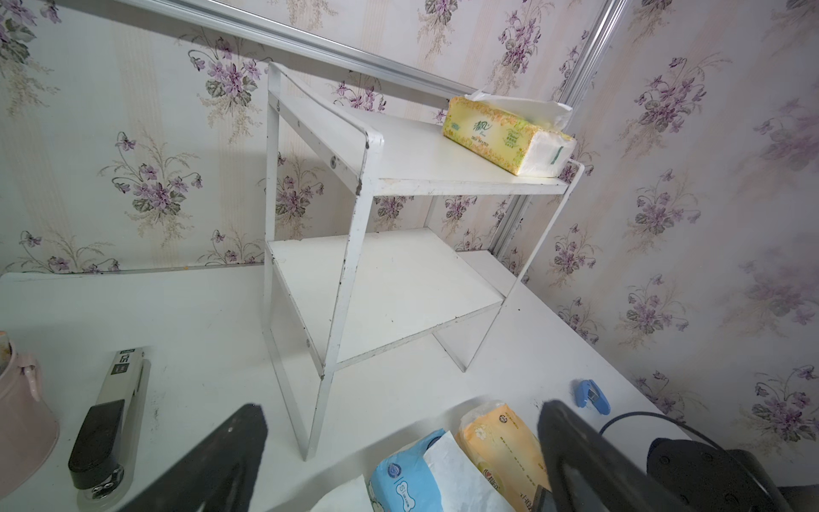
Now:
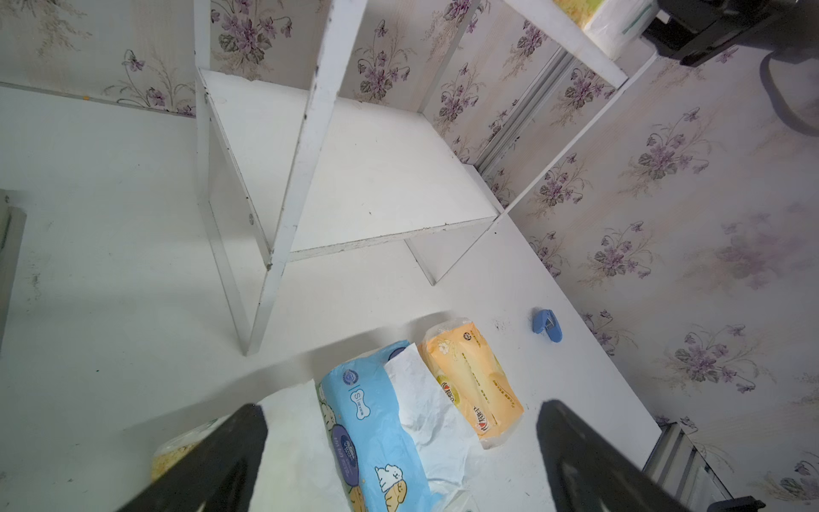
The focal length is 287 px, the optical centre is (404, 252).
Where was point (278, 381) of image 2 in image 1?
[333, 481]
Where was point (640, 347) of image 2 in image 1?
[710, 409]
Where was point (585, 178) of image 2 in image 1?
[592, 244]
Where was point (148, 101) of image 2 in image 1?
[225, 260]
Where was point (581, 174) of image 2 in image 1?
[587, 240]
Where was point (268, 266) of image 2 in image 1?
[321, 377]
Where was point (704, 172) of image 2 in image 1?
[699, 220]
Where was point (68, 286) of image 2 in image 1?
[176, 415]
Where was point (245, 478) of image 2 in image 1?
on the gripper
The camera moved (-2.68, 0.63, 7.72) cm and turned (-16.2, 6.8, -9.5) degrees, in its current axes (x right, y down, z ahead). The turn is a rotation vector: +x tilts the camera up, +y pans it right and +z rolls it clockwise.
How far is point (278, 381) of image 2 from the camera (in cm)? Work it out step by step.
Same point in image 1: (333, 481)
Lens distortion: small, but non-square pixels can throw off triangulation
Depth by eye ≈ 29.3 cm
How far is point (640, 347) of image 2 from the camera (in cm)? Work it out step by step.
Same point in image 1: (710, 409)
Lens distortion: small, but non-square pixels can throw off triangulation
Depth by eye ≈ 63.6 cm
